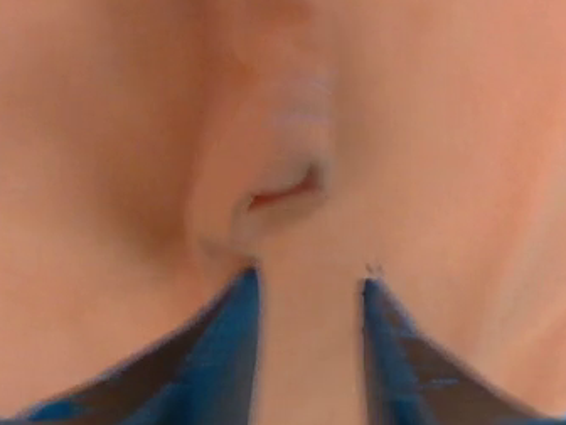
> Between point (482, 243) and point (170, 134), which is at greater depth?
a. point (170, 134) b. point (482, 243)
b.
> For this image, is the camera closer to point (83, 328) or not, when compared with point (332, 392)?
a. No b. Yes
b.
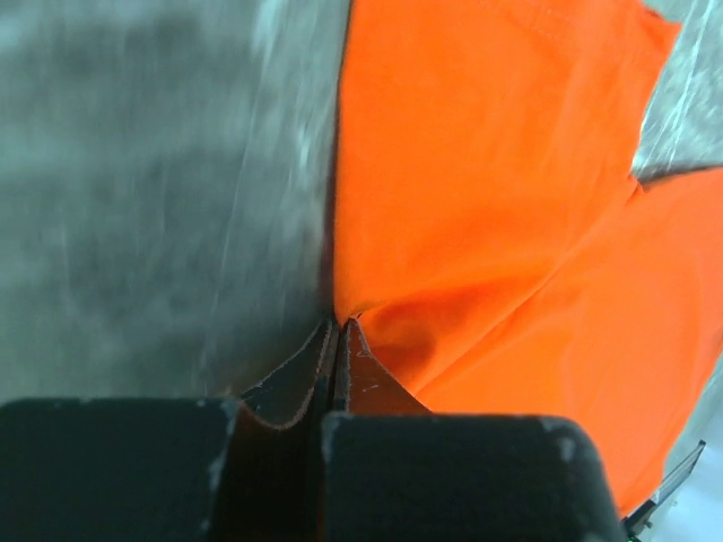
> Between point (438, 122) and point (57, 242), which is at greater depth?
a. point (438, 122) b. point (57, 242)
a.
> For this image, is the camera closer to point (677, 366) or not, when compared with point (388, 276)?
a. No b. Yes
a.
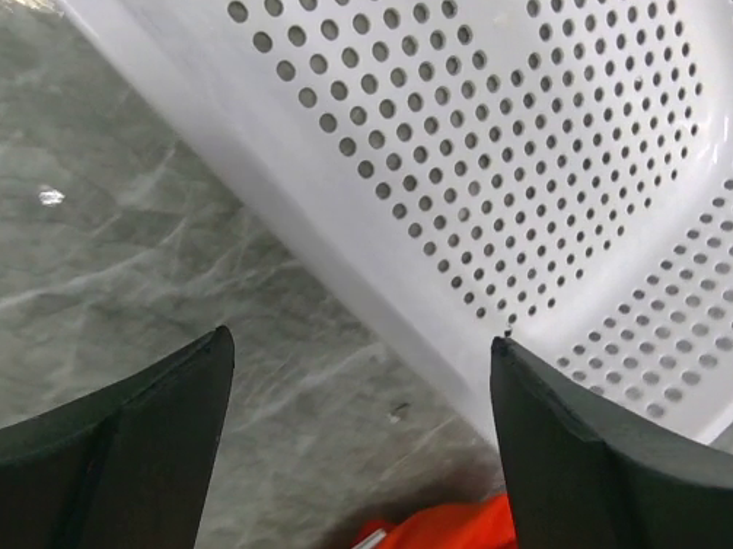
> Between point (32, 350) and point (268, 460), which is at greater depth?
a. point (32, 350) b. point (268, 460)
b.
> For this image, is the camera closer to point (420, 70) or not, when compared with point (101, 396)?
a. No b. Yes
a.
